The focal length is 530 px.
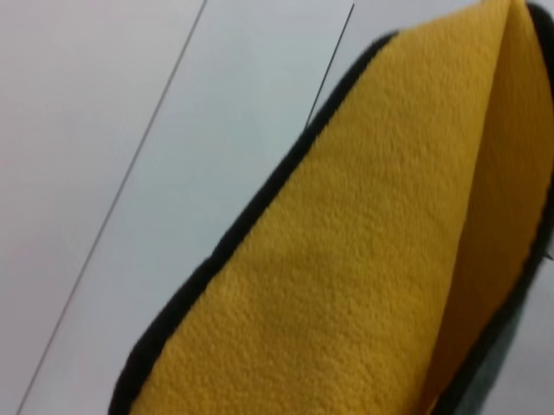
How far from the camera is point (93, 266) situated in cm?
53.9

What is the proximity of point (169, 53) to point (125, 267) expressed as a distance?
0.236 metres

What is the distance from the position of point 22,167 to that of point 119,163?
0.100 metres

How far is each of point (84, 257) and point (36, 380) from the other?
0.405 ft

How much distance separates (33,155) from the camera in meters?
0.464

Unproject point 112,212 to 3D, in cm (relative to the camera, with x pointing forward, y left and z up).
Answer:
(54.5, 16.4, -0.2)

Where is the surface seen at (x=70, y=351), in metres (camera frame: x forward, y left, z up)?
(0.534, 0.201, -0.143)

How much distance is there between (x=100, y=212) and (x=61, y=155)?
74mm

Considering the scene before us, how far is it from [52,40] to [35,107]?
6.0cm

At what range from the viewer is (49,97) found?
1.529 feet

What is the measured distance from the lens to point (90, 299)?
0.545 m

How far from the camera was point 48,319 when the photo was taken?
1.648 feet

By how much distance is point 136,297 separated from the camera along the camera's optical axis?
0.607 m

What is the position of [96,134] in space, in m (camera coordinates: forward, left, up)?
(0.510, 0.168, 0.073)

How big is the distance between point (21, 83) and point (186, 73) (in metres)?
0.187

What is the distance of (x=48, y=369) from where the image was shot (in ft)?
1.687

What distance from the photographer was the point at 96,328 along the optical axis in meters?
0.561

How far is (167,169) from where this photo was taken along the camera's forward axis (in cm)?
59.7
